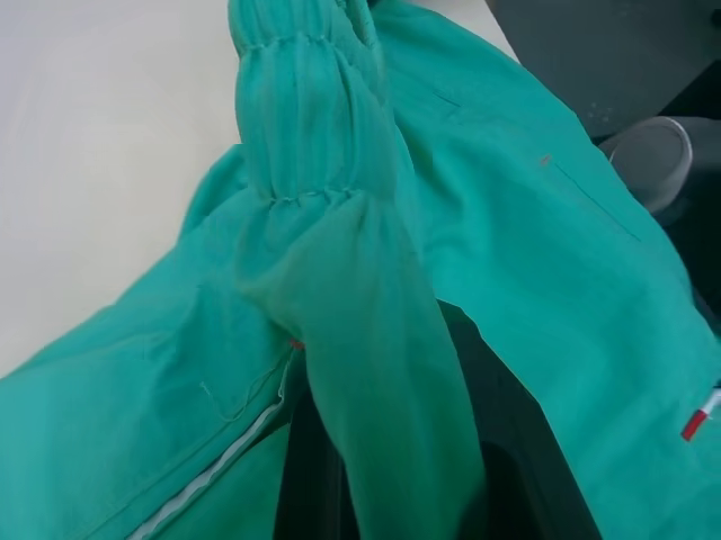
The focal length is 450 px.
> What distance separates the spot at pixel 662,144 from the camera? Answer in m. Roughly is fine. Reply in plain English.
It's about 0.35 m away.
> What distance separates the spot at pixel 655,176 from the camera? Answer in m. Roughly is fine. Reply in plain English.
It's about 0.35 m away.
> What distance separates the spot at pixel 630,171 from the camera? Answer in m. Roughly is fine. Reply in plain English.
It's about 0.37 m away.
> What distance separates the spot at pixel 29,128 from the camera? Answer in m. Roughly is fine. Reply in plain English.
It's about 0.25 m away.
